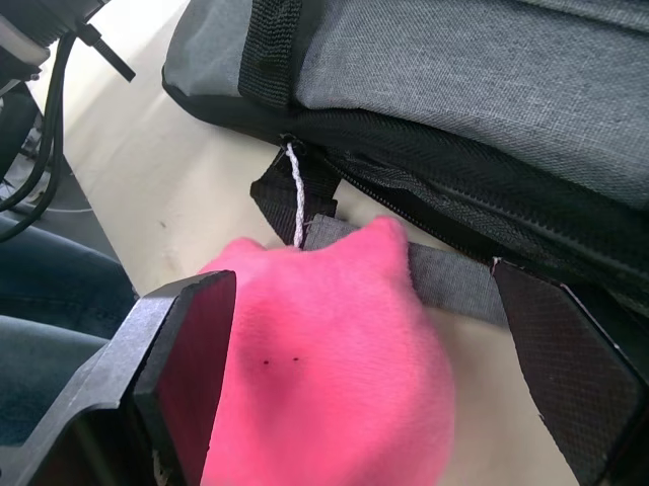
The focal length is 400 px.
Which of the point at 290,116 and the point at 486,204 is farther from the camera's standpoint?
the point at 290,116

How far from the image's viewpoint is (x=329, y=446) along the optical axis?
97 millimetres

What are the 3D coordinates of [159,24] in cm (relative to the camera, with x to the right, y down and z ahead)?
(-14.1, -18.5, 33.2)

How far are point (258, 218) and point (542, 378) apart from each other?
154 millimetres

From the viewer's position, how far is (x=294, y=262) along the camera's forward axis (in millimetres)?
137

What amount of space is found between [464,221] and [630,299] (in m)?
0.05

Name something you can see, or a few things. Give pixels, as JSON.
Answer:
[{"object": "white cord", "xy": [299, 199]}]

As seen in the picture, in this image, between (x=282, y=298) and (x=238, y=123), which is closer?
(x=282, y=298)

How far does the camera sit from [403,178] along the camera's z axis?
14.1 cm

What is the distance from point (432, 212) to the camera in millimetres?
142

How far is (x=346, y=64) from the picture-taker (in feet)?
0.42

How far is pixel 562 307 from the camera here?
2.88 inches

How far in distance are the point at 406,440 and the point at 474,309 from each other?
0.172ft

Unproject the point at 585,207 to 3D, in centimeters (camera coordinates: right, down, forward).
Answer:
(6.0, -0.8, 9.1)

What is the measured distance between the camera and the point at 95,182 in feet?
0.96

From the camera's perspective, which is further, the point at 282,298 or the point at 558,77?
the point at 282,298

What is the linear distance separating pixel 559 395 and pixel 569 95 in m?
0.06

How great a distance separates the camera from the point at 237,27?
19.8 cm
